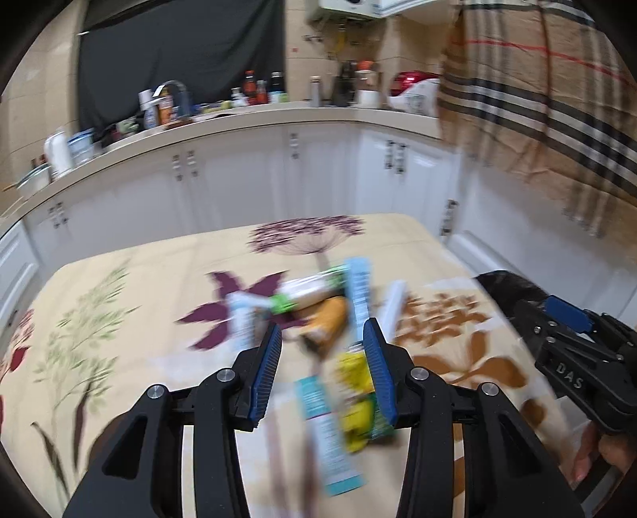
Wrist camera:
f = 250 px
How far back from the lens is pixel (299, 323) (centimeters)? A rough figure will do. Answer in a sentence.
Along the camera's viewing axis, pixel (299, 323) is 22 cm out.
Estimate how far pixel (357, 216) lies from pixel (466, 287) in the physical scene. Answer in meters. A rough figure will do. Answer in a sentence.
A straight line from pixel (466, 287) to pixel (357, 216) would be 0.21 m long.
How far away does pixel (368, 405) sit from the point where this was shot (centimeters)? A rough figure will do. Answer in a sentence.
The distance from the camera to pixel (368, 405) is 14 cm.
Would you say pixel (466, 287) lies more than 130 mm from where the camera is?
Yes.
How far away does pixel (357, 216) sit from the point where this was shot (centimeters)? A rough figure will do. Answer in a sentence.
In camera coordinates, pixel (357, 216) has a depth of 39 cm.
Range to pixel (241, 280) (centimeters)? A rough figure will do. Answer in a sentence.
The estimated depth of pixel (241, 280) from the camera is 27 cm.
